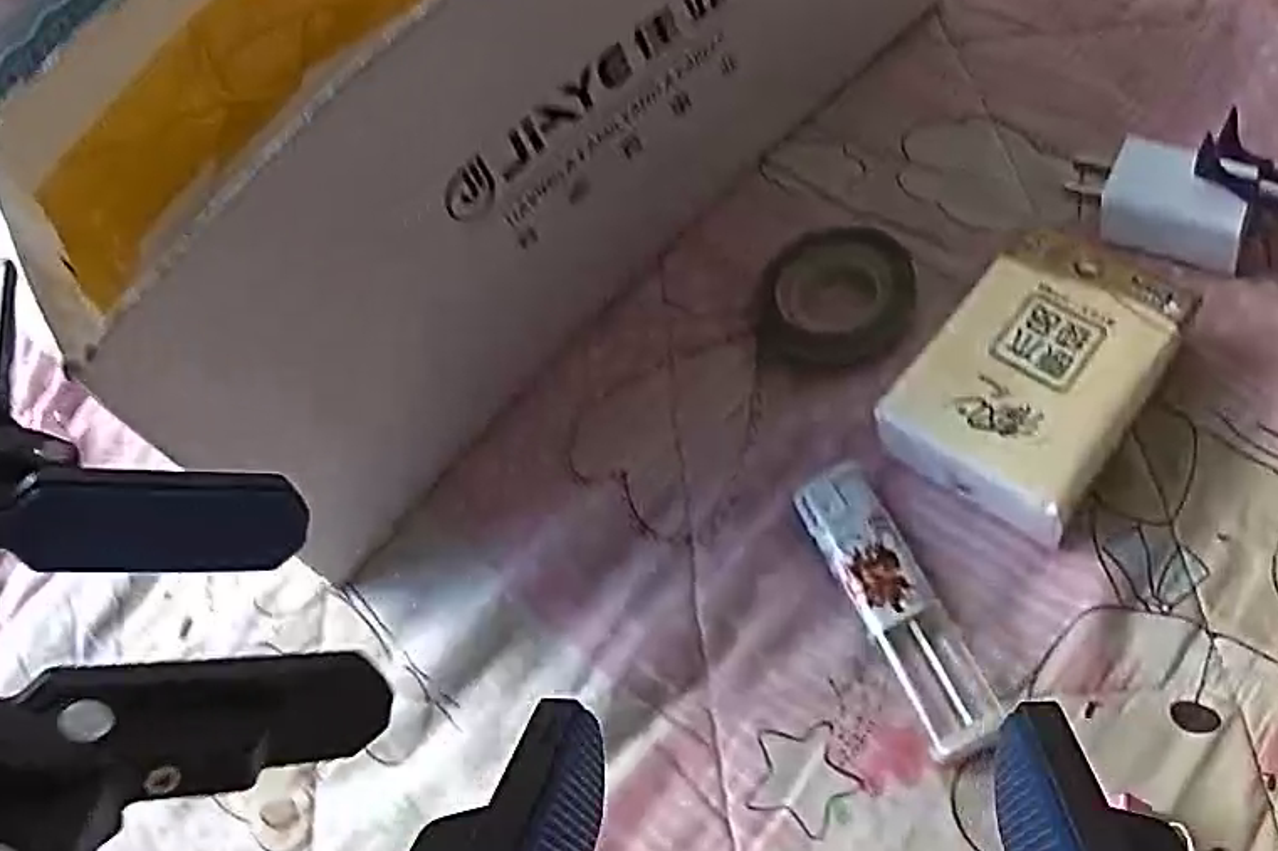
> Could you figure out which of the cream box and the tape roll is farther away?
The tape roll is the farther one.
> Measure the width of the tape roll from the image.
0.046 m
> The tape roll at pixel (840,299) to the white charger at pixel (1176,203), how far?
Around 0.101 m, point to point.
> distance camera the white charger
Maybe 0.270 m.
